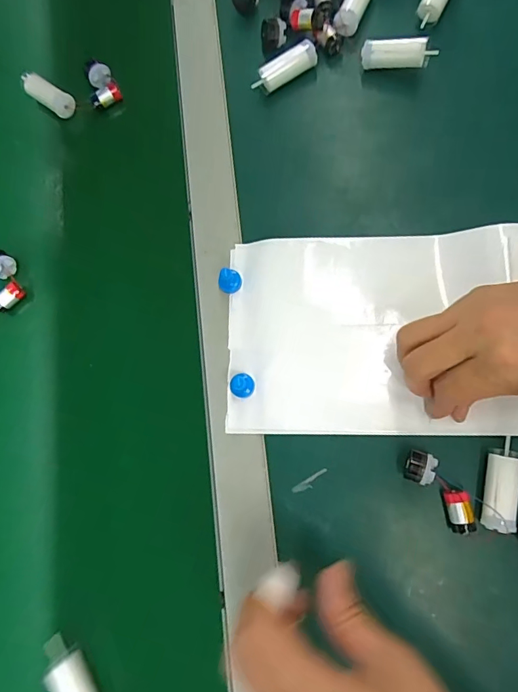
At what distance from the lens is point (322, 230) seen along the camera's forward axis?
0.361 metres

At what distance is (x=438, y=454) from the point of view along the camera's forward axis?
1.056 ft

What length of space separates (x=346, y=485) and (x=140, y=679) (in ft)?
0.760

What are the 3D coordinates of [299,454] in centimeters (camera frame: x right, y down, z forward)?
(3.1, 8.1, 33.5)

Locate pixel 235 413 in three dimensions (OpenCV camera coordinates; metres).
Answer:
(-0.019, 0.052, 0.349)

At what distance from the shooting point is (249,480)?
33.8 centimetres

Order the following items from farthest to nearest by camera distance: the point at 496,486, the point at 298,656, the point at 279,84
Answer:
the point at 279,84
the point at 496,486
the point at 298,656

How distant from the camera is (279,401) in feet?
1.143

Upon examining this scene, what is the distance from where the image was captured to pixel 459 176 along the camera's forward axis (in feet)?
1.229

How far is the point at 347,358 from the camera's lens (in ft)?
1.161

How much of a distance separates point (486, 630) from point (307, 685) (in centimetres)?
17.0

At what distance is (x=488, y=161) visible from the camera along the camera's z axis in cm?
37.3

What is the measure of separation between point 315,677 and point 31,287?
0.371 m

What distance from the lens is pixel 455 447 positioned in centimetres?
31.9

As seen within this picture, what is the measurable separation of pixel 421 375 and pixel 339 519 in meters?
0.121

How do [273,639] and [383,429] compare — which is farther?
[383,429]

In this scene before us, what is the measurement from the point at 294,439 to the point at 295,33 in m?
0.347

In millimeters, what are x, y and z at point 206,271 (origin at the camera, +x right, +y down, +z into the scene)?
(-45, -64, 384)

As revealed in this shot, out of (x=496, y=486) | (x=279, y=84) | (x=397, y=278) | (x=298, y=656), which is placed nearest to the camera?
(x=298, y=656)

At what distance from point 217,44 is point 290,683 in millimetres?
485

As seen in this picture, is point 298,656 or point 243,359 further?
point 243,359

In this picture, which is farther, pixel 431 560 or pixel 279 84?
pixel 279 84

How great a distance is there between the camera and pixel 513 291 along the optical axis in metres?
0.275
